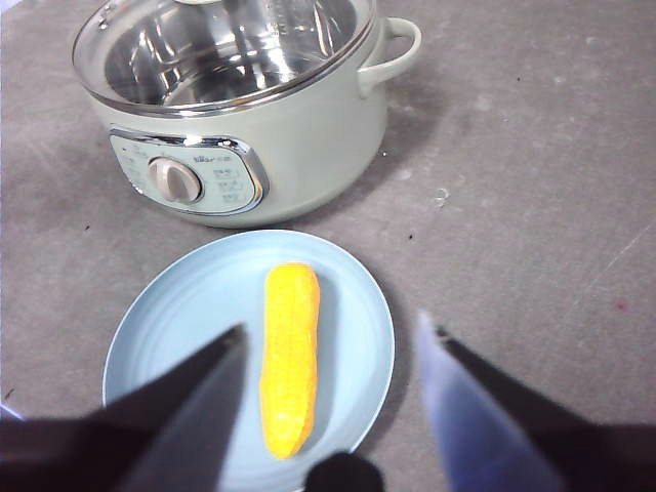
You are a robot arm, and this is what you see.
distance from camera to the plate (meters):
0.369
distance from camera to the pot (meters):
0.300
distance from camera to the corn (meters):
0.294
